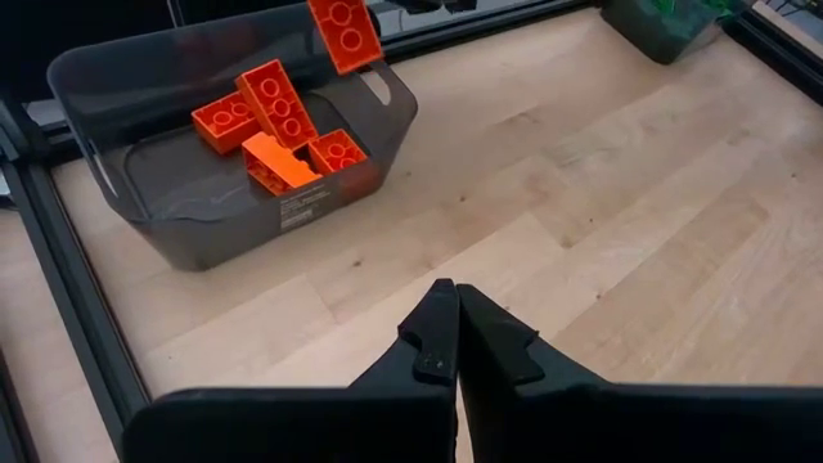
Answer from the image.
<question>Which side of the image is free of the block seen at <264, 84>, left or right?
A: left
B: right</question>
<answer>B</answer>
<question>Within the frame, could more equal-width items be lined up side by side to the right of the block seen at <264, 84> than to its left?
A: yes
B: no</question>
<answer>A</answer>
<question>To centre the bin seen at <130, 84> in a zoomed-in view, which direction should the view window pan, right or left?
A: right
B: left</question>
<answer>B</answer>
